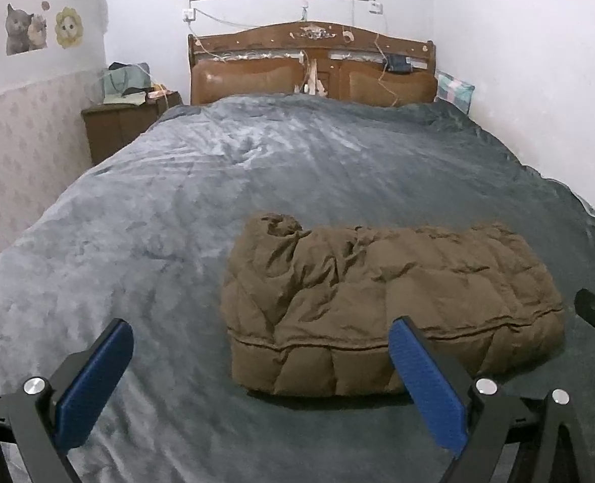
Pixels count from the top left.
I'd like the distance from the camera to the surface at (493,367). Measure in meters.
0.310m
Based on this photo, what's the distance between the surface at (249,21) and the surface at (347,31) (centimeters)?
71.5cm
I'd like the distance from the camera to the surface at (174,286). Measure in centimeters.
45.8cm
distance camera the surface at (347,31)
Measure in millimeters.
1860mm
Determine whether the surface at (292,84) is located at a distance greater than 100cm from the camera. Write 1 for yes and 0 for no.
1
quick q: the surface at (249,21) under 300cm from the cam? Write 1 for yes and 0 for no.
1
